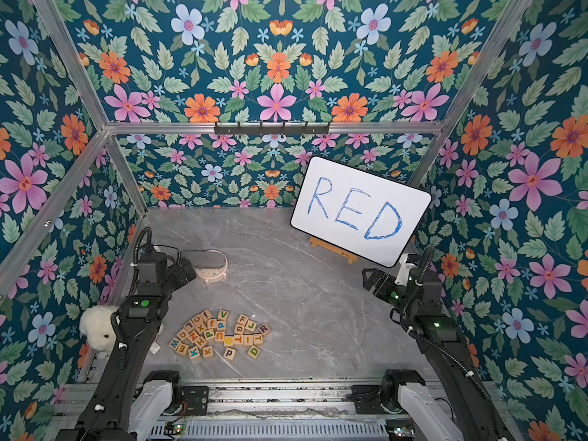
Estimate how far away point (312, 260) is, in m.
1.057
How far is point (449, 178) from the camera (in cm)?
95.3
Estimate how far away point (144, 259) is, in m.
0.598
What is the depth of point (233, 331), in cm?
85.9
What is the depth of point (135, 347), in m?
0.482
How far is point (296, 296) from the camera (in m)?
0.961
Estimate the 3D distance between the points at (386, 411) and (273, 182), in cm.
87.1
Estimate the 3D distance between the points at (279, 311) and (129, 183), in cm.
80.6
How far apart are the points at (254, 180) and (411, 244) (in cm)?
73.1
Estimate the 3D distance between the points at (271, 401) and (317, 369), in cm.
16.4
